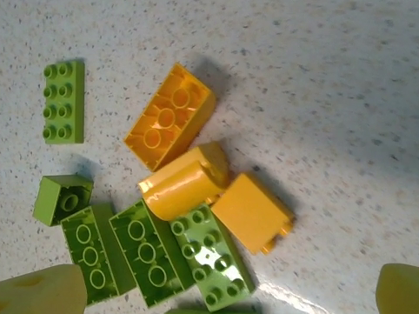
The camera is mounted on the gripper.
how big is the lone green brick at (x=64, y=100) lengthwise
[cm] I make the lone green brick at (x=64, y=100) about 6.3 cm.
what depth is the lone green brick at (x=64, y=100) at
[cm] Somewhere near 26.2 cm.
